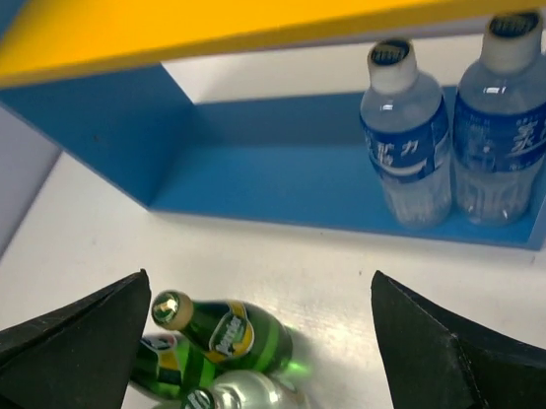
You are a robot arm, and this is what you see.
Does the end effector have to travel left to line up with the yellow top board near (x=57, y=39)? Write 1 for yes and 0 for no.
1
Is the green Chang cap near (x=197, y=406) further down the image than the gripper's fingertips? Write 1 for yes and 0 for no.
1.
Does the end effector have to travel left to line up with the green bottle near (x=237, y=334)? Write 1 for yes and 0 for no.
1
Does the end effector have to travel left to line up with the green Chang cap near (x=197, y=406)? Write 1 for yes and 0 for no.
1
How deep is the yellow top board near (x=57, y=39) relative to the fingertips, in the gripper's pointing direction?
25.7 centimeters.
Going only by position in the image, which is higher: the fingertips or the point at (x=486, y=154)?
The point at (x=486, y=154).
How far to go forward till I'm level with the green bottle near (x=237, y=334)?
6.2 centimeters.
